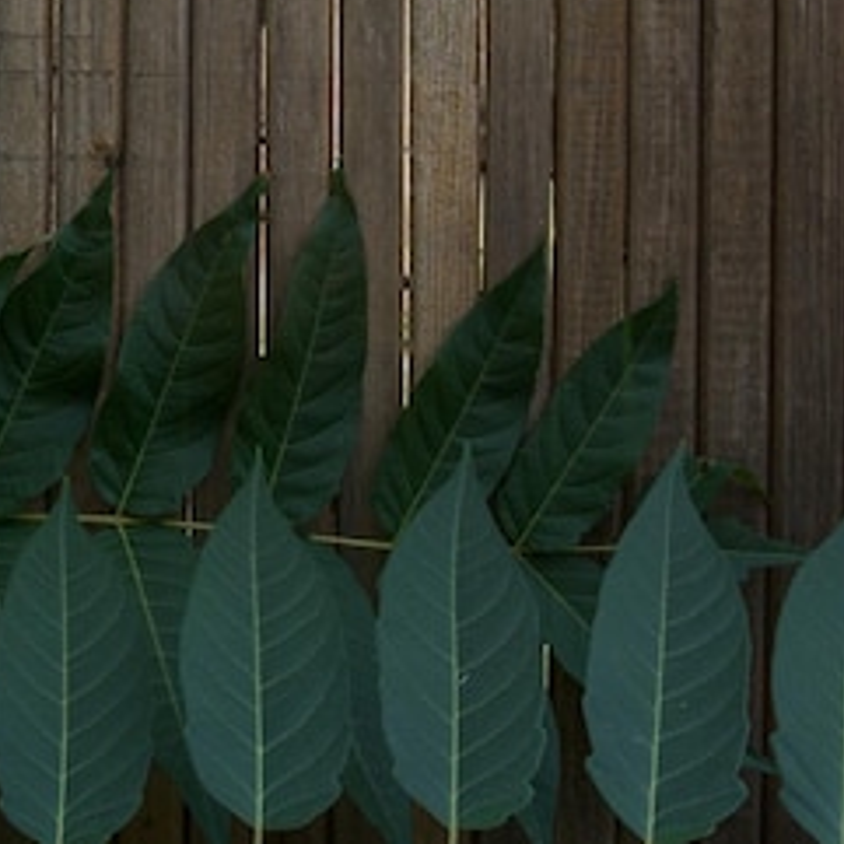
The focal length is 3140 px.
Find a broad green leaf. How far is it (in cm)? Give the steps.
Position in the image: (460, 660)
Edge pixels: (453, 467), (474, 828)
Span in pixels = sqrt((474 - 453)^2 + (828 - 467)^2) = 362 px
Physical span: about 12.3 cm
Depth = focal length * physical span / span in pixels = 3140 * 12.3 / 362 = 106.7 cm
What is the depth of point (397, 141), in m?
1.433
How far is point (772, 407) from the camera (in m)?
1.434
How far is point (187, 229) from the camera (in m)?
1.431
